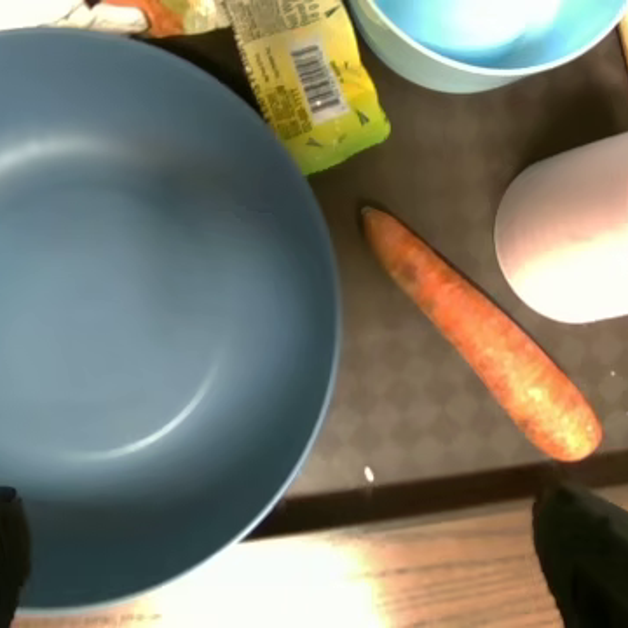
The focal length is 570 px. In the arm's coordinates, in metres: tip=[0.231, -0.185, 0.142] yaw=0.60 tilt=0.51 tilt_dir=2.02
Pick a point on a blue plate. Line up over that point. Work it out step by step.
Blue plate: pixel (39, 313)
Where the gripper would land: (247, 417)
Error right in the image ~ -0.087 m
Error up in the image ~ 0.040 m
Image right, in the arm's axes = (cos(yaw), sin(yaw)) = (cos(0.60), sin(0.60)) = (0.825, 0.565)
Image up, in the arm's axes = (-sin(yaw), cos(yaw)) = (-0.565, 0.825)
Move = error right * image right + error up * image up = -0.087 * (0.825, 0.565) + 0.040 * (-0.565, 0.825) = (-0.094, -0.016) m
Goal = tip + move = (0.231, -0.185) + (-0.094, -0.016) = (0.137, -0.201) m
Length of the move = sqrt((-0.094)**2 + (-0.016)**2) = 0.095 m
Lined up to begin with (within 0.02 m)? 0.095 >= 0.02, so no
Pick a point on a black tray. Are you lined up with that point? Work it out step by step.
Black tray: pixel (423, 452)
Where the gripper would land: (247, 417)
Error right in the image ~ 0.078 m
Error up in the image ~ -0.018 m
Image right, in the arm's axes = (cos(yaw), sin(yaw)) = (cos(0.60), sin(0.60)) = (0.825, 0.565)
Image up, in the arm's axes = (-sin(yaw), cos(yaw)) = (-0.565, 0.825)
Move = error right * image right + error up * image up = 0.078 * (0.825, 0.565) + (-0.018) * (-0.565, 0.825) = (0.075, 0.029) m
Goal = tip + move = (0.231, -0.185) + (0.075, 0.029) = (0.306, -0.156) m
Length of the move = sqrt(0.075**2 + 0.029**2) = 0.080 m
Lined up (within 0.02 m)? 0.080 >= 0.02, so no
